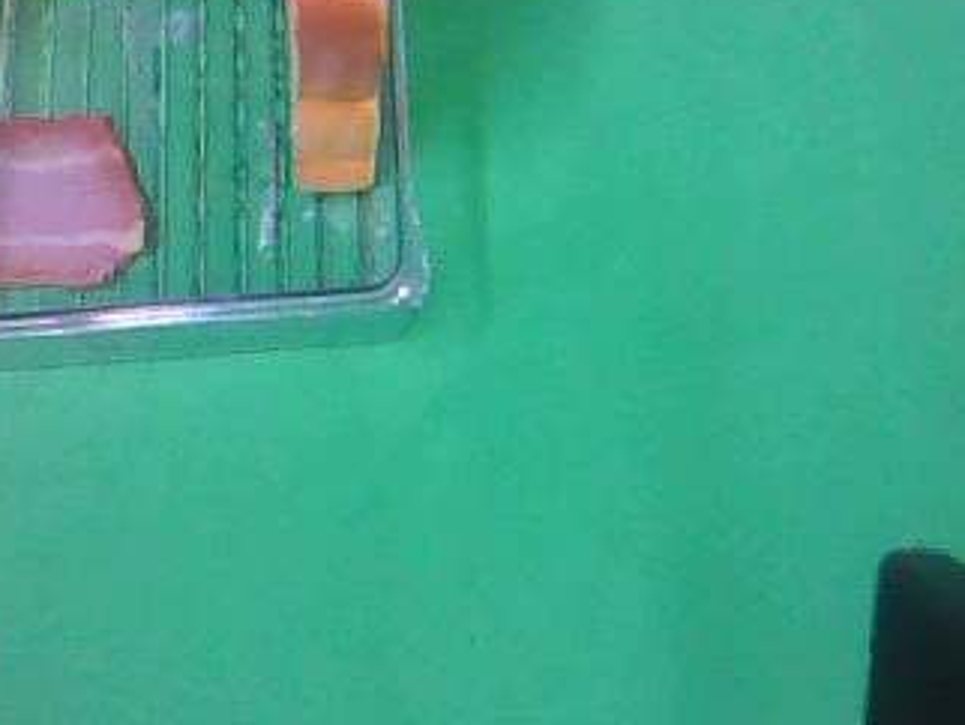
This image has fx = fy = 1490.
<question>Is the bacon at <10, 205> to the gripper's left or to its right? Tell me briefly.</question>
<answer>With respect to the fingers, the bacon at <10, 205> is located on the left.</answer>
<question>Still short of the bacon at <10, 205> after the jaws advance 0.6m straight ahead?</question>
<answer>no</answer>
